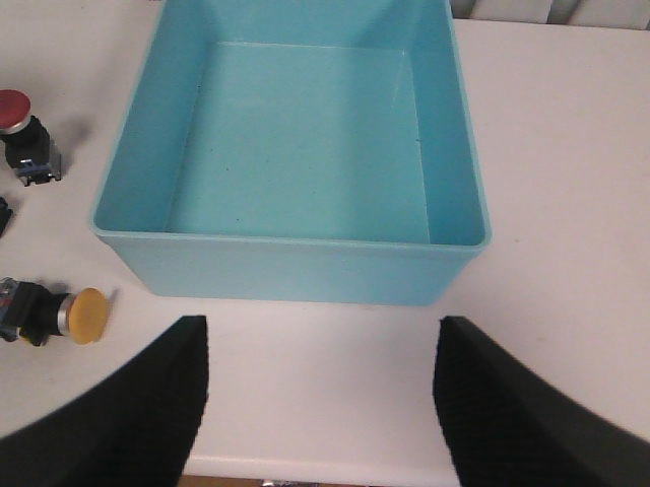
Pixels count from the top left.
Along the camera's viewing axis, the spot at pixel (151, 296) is 38 cm out.
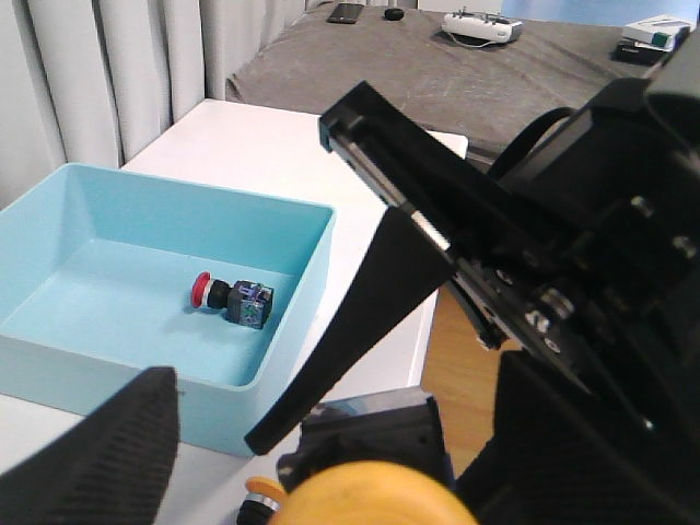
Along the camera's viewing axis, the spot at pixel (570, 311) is 12 cm out.
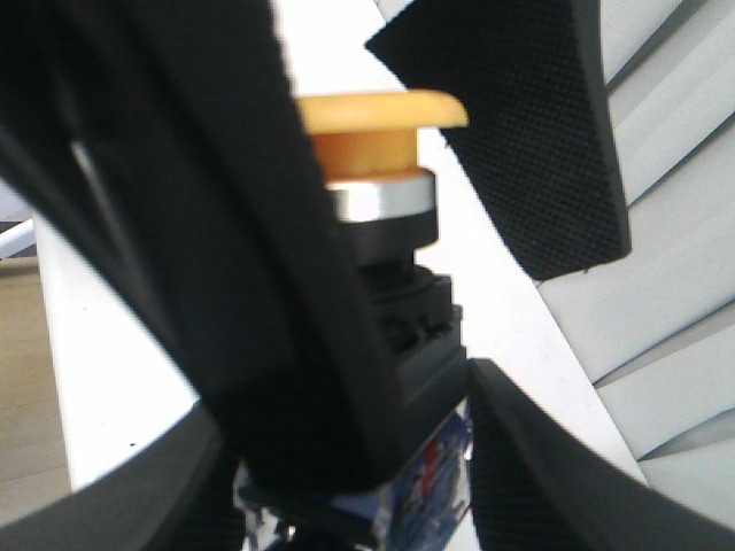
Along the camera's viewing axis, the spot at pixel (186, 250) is 8 cm out.
